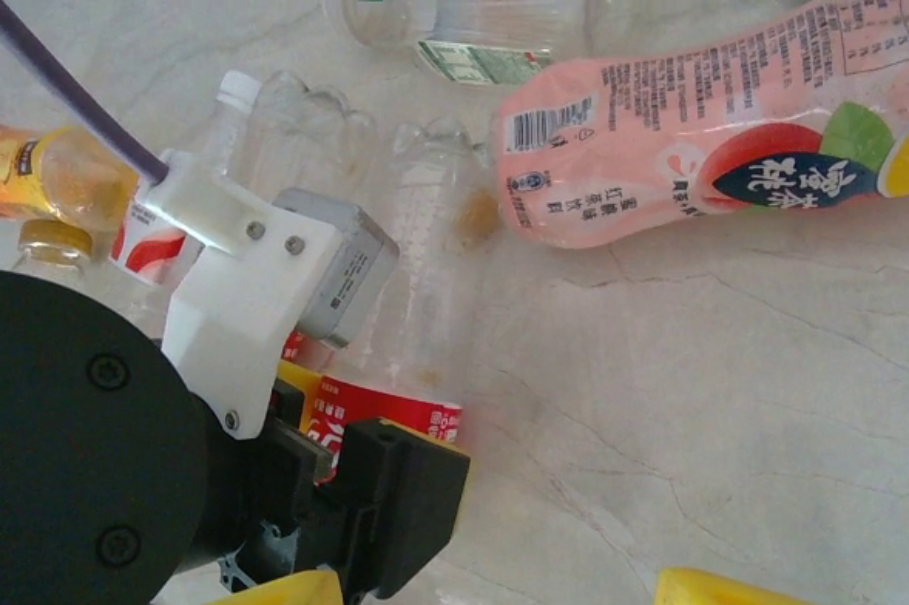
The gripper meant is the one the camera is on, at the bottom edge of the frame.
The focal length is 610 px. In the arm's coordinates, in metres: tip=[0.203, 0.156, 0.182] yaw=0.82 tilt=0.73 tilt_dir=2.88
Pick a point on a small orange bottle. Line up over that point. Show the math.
Small orange bottle: at (47, 172)
Going straight down, the gripper lands at: (660, 523)
Offset right in the picture: about -0.337 m
Offset up in the picture: about 0.205 m
Picture right, in the arm's axes = (cos(yaw), sin(yaw)) = (cos(0.82), sin(0.82)) = (0.682, 0.731)
Picture up, in the arm's axes = (-sin(yaw), cos(yaw)) = (-0.731, 0.682)
Move = offset right * picture right + offset up * picture up = -0.337 * (0.682, 0.731) + 0.205 * (-0.731, 0.682) = (-0.380, -0.107) m
Target = tip + move = (0.203, 0.156) + (-0.380, -0.107) = (-0.177, 0.049) m
Distance to move = sqrt((-0.380)^2 + (-0.107)^2) = 0.395 m
Lined up before moving (within 0.02 m)? 0.395 >= 0.02, so no
